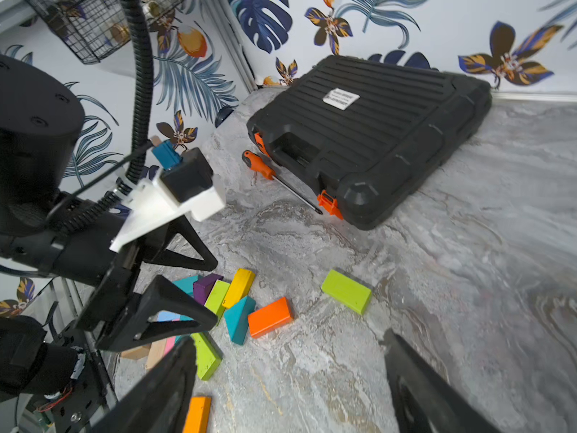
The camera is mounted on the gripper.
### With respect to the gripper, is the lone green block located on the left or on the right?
Going by the photo, right.

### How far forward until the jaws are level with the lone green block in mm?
Approximately 177 mm.

